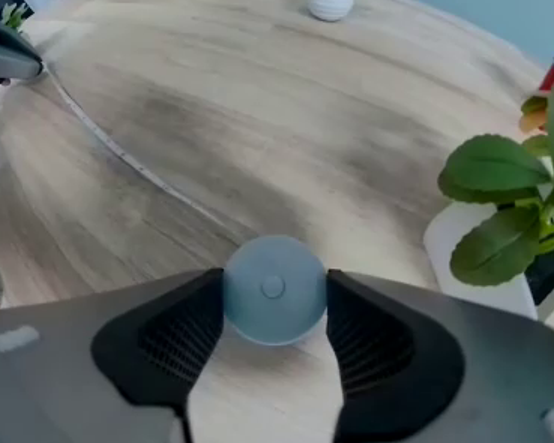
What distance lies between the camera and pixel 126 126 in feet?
0.514

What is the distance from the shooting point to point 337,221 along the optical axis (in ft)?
0.458

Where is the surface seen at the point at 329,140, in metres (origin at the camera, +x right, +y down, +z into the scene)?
(0.039, -0.058, 0.156)

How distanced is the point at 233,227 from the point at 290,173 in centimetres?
5.1

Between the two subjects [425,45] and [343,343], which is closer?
[343,343]

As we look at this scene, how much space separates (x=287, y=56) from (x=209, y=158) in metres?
0.137

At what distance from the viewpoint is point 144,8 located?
0.224 meters

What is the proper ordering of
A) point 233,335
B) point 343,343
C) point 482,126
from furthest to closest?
1. point 482,126
2. point 233,335
3. point 343,343

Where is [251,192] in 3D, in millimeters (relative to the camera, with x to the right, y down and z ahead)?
(-16, -18, 144)

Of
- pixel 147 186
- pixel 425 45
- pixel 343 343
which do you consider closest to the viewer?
pixel 343 343

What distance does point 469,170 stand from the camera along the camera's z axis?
6.3cm

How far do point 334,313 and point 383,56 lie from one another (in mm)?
252

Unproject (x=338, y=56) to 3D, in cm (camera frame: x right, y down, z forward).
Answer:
(6.6, -16.6, 18.7)

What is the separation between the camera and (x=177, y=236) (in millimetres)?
135

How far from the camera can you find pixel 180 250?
0.133m

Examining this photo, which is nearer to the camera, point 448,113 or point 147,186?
point 147,186

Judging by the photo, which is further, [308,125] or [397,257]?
[308,125]

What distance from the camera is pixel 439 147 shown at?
0.157 meters

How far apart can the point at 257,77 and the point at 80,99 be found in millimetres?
189

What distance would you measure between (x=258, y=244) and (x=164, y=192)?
0.079 meters

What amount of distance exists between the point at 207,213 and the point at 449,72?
0.300 metres

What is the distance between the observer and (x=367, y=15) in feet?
0.723

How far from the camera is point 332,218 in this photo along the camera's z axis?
140mm
